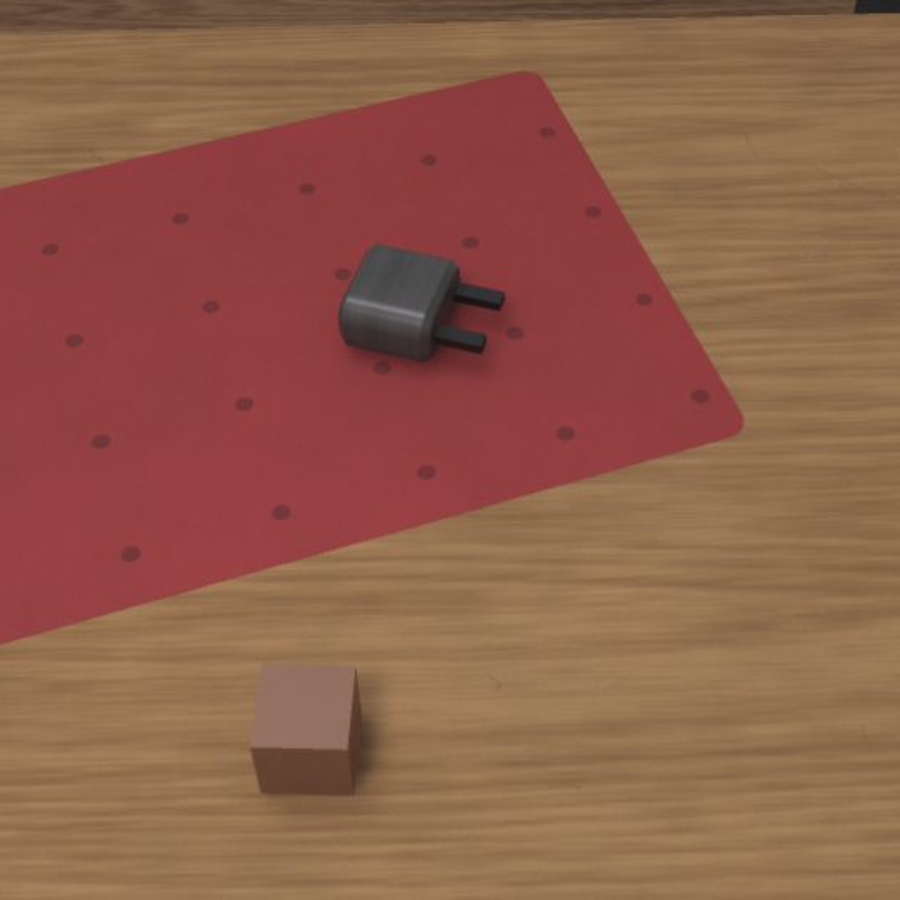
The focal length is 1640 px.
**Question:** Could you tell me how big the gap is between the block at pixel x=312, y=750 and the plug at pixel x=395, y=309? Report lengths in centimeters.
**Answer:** 14.0

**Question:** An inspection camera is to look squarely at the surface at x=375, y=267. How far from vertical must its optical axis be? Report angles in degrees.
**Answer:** 0

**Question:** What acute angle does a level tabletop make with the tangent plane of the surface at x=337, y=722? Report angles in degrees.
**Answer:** 0

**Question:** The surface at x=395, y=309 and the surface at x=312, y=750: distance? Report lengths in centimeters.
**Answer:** 17.6

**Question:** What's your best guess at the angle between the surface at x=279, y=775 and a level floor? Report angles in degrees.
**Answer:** 90

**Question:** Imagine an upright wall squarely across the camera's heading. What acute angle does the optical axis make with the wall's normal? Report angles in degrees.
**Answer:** 50

